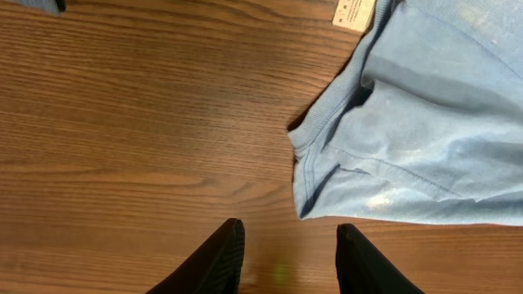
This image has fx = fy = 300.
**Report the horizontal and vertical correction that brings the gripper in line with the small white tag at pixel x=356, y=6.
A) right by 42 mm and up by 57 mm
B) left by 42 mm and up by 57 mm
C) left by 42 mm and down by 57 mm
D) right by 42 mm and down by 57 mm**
A)

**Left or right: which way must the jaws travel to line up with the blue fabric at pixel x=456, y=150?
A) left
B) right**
B)

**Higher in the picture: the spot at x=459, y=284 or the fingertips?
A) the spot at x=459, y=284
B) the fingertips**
B)

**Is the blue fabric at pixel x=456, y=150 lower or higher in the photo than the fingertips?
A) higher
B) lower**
A)

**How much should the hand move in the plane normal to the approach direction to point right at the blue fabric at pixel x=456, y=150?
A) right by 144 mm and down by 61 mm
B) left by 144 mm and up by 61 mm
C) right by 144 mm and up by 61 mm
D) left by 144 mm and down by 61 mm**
A)

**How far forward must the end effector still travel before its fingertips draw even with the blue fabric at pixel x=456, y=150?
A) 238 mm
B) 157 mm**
B)

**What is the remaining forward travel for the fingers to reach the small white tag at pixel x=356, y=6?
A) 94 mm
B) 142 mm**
B)

